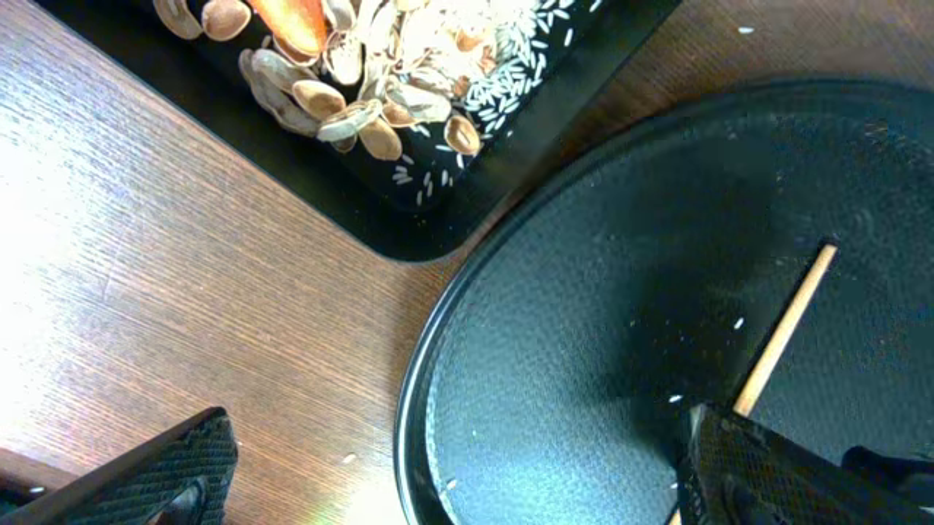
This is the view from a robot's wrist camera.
Query: Along the tool's pointing axis, how far past the tip is the wooden stick at (784, 328), in cm? Number only.
Result: 13.8
Query: Left or right: where is the wooden stick at (784, 328) relative to the jaws?
Result: right
